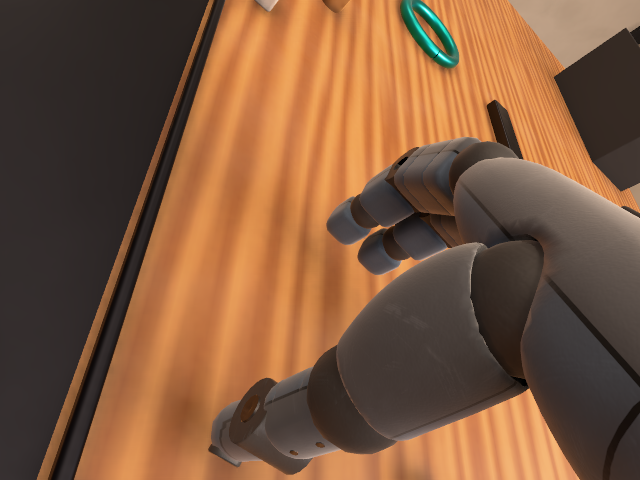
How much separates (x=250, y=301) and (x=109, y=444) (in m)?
0.065

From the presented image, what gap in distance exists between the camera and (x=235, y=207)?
0.181 metres

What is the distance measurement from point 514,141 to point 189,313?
0.416 m

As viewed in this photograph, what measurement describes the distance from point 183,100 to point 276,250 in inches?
2.86

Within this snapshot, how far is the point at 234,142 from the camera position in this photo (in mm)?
198

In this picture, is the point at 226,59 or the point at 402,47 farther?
the point at 402,47

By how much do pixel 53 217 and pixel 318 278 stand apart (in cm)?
10.4

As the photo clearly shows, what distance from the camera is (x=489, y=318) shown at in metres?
0.068

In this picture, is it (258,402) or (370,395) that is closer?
(370,395)

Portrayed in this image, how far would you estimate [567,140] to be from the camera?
0.710 metres

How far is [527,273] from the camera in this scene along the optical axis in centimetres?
6.7

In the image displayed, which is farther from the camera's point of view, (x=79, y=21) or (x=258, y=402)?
(x=79, y=21)

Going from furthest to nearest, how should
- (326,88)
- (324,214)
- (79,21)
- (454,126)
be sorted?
(454,126), (326,88), (324,214), (79,21)

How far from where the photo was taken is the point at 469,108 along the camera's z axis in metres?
0.447

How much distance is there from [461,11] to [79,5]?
0.582 m

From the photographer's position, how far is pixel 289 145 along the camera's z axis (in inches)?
8.81

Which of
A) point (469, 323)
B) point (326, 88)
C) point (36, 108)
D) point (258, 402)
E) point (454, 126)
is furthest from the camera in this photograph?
point (454, 126)

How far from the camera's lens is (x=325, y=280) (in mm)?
197

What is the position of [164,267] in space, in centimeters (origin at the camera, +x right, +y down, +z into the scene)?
(-5.3, 0.9, 14.9)

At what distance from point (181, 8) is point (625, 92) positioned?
0.837 meters

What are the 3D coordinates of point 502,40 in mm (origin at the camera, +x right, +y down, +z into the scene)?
(302, -330, 724)

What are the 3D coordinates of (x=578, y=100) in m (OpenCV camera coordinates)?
(0.498, -0.268, 0.843)

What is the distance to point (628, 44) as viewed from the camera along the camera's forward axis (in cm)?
80.5
